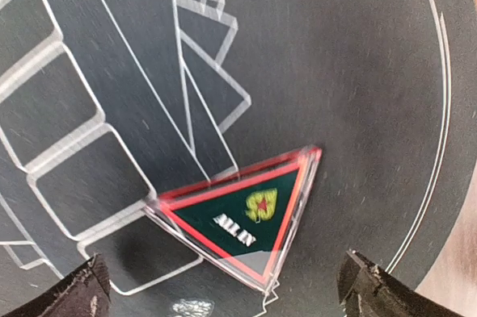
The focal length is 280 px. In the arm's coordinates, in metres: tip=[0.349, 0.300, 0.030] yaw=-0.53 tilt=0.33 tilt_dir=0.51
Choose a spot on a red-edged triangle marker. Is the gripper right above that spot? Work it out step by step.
Red-edged triangle marker: at (238, 219)
Going straight down, the gripper lands at: (219, 252)
Offset right in the image ≈ 0.008 m
Offset up in the image ≈ 0.015 m
Image right, in the arm's axes = (cos(yaw), sin(yaw)) = (cos(-0.53), sin(-0.53)) = (0.863, -0.506)
Image up, in the arm's axes = (-sin(yaw), cos(yaw)) = (0.506, 0.863)
Move = offset right · image right + offset up · image up = 0.008 · (0.863, -0.506) + 0.015 · (0.506, 0.863) = (0.014, 0.009) m
Target = tip + move = (0.349, 0.300) + (0.014, 0.009) = (0.363, 0.309) m
Length of the move = √(0.014² + 0.009²) = 0.017 m
Lined up (within 0.02 m)? 0.017 < 0.02, so yes
